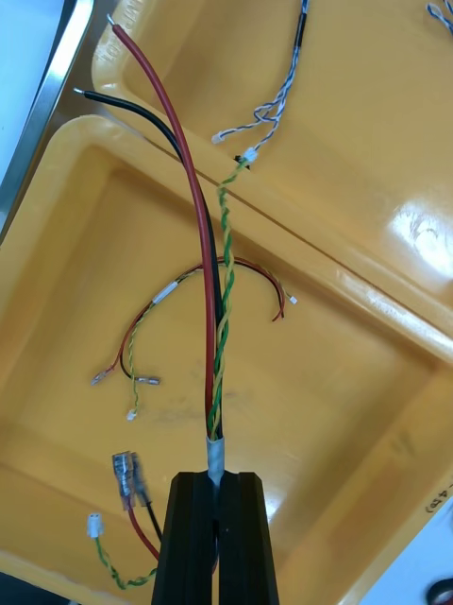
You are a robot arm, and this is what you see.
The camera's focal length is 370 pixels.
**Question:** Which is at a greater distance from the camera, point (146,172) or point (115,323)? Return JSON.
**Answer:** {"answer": "point (115,323)"}

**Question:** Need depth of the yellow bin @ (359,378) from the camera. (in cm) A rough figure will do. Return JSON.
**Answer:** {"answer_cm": 31}

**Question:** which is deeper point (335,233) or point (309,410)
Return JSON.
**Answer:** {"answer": "point (309,410)"}

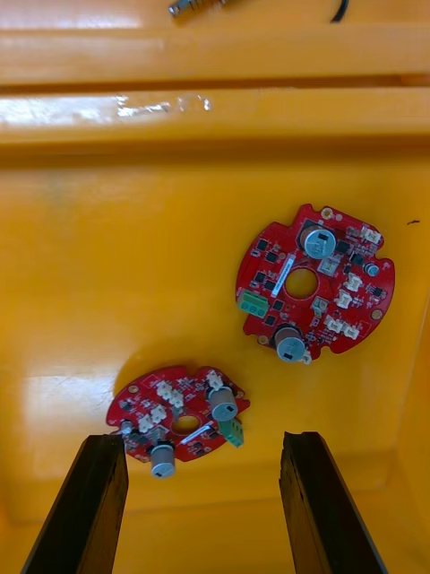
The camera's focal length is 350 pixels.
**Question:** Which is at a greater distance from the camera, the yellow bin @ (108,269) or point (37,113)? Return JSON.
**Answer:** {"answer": "yellow bin @ (108,269)"}

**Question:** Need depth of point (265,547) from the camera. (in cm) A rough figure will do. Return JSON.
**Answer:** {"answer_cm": 25}

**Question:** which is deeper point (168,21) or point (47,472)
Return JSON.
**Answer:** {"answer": "point (47,472)"}

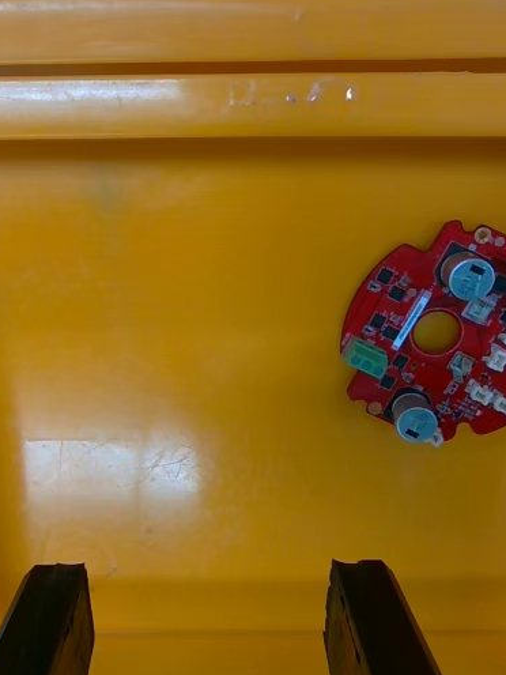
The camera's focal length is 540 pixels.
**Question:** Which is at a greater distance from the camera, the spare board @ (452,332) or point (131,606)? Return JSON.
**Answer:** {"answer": "point (131,606)"}

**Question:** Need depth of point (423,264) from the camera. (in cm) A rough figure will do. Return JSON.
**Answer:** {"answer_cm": 22}

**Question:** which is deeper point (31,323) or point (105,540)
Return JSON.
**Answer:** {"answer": "point (105,540)"}

